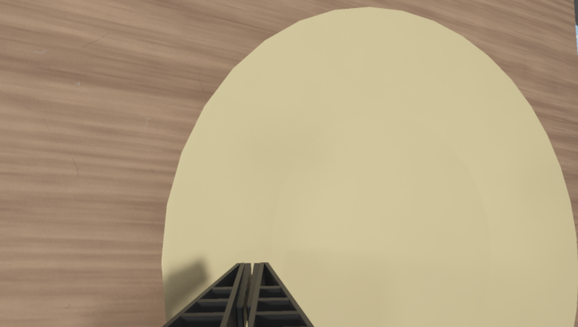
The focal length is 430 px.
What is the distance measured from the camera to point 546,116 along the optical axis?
0.31m

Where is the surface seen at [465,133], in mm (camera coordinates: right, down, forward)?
(108, -18, 264)

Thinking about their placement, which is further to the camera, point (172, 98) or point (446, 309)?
point (446, 309)

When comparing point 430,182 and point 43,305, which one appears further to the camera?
point 430,182

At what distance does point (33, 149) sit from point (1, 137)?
1.2 centimetres

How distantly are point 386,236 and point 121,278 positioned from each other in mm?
134

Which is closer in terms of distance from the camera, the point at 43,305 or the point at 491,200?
the point at 43,305

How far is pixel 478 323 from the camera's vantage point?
0.830 ft

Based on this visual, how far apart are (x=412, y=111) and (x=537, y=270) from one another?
126mm

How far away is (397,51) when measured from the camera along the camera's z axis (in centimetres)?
24.0

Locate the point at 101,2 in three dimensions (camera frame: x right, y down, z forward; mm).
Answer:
(-83, -72, 193)

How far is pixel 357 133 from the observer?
0.24 meters

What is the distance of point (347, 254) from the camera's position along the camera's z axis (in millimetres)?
223

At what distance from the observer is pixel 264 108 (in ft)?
0.67

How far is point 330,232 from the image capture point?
221 mm

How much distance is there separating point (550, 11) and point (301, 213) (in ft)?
0.87

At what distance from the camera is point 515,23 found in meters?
0.31
